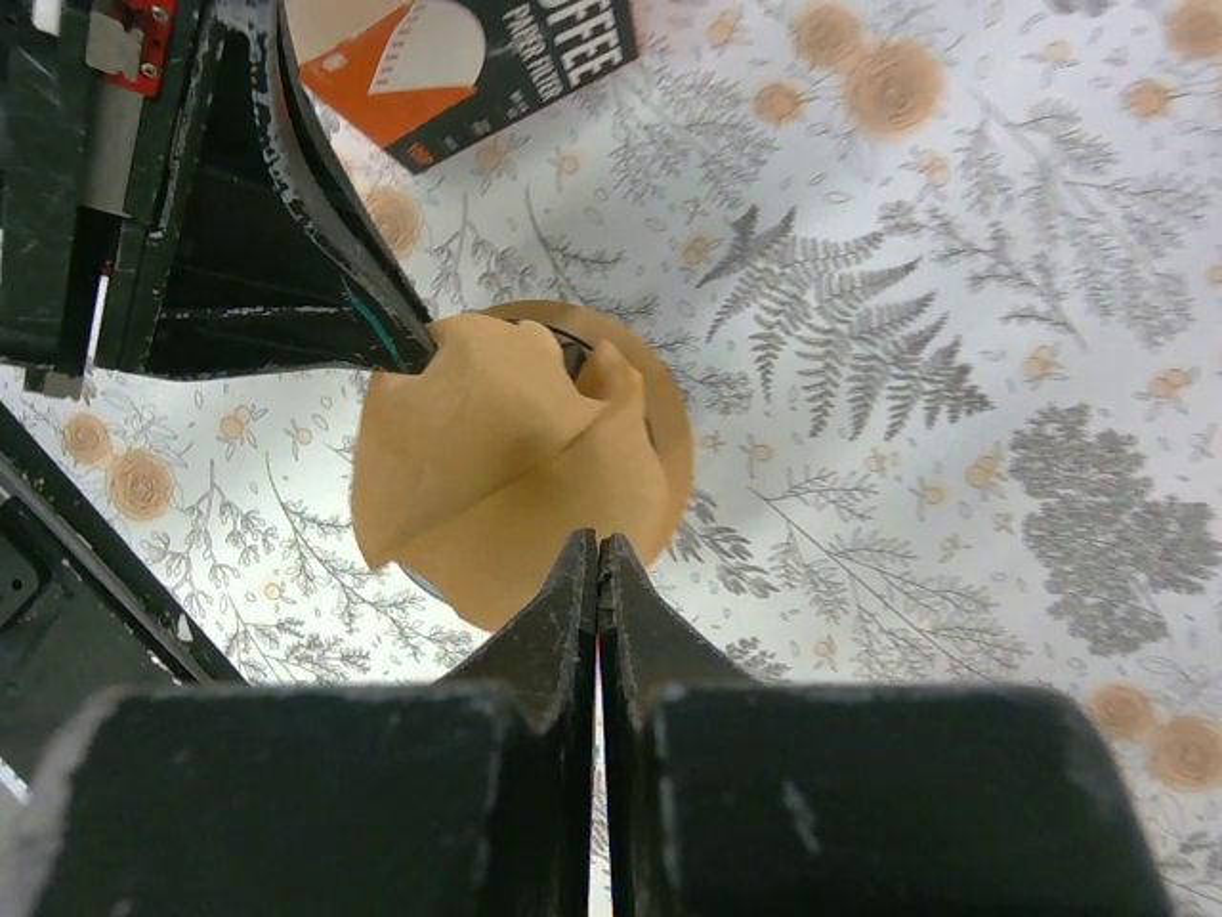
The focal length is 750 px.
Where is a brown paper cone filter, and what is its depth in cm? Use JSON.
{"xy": [489, 457], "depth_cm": 21.6}
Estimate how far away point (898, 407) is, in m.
0.376
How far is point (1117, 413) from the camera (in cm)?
36.6
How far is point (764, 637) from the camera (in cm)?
39.3
